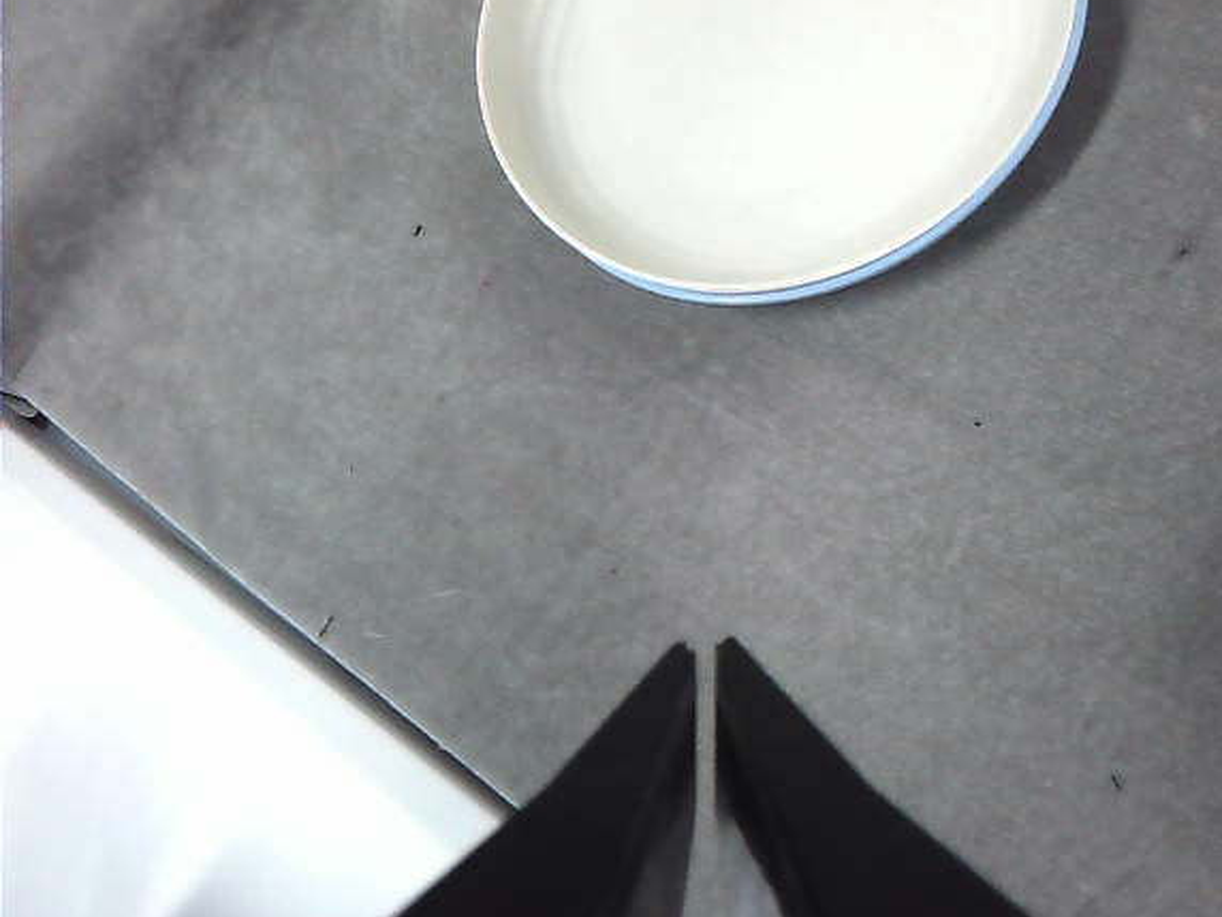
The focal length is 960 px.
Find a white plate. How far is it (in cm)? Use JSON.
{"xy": [770, 92], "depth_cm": 34.5}
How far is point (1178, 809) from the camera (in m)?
0.254
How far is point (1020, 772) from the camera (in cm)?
26.8
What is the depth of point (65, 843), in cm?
36.7
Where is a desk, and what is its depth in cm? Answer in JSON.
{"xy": [1026, 576], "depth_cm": 28.0}
